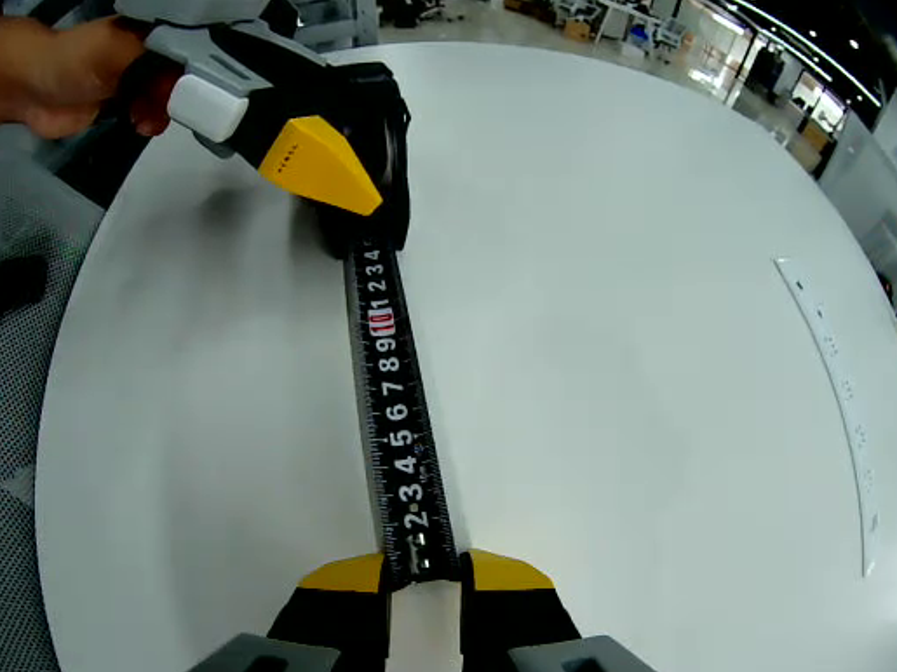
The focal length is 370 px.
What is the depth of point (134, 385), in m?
0.150
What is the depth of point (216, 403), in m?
0.148
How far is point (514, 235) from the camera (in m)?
0.189
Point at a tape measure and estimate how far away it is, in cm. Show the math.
Pixel: (404, 470)
Edge pixels: (362, 418), (425, 405)
Size in pixels = √((425 − 362)² + (418 − 405)²) = 64 px
Physical size ≈ 2.2 cm
Depth = focal length × physical size / size in pixels = 370 × 2.2 / 64 = 12.7 cm
